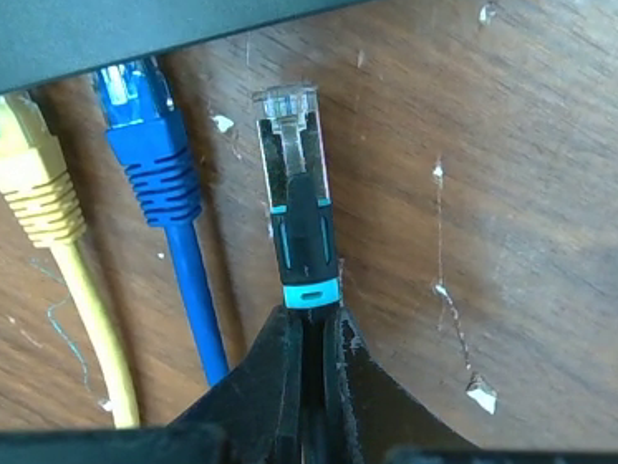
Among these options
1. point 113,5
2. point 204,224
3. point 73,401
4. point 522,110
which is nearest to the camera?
point 113,5

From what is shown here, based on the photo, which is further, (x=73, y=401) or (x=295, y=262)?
(x=73, y=401)

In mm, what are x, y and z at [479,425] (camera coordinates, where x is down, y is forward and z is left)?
(48, 161, -43)

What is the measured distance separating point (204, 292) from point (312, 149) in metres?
0.044

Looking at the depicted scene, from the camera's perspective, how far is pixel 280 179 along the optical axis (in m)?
0.121

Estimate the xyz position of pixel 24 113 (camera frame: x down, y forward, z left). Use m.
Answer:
(-0.024, 0.131, 0.057)

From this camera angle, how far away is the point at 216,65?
135mm

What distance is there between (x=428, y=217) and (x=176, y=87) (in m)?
0.061

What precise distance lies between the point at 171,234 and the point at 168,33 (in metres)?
0.044

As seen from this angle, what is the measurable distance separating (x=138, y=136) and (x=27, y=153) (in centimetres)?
2.5

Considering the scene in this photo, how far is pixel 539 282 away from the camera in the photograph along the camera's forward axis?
144 mm

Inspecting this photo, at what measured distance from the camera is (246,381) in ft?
0.310

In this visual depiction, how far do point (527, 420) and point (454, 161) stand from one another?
6.9cm

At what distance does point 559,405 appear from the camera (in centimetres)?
15.6

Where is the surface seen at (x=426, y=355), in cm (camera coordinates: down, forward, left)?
(2.9, 15.5, -2.8)

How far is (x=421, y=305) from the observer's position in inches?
5.92

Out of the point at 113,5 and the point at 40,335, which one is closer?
the point at 113,5

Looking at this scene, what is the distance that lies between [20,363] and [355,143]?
0.358 ft

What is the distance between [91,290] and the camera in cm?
15.2

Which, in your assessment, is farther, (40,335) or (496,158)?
(40,335)

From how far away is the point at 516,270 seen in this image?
14.3 cm

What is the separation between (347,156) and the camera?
5.46 inches

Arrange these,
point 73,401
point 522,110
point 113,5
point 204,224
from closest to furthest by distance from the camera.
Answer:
point 113,5, point 522,110, point 204,224, point 73,401
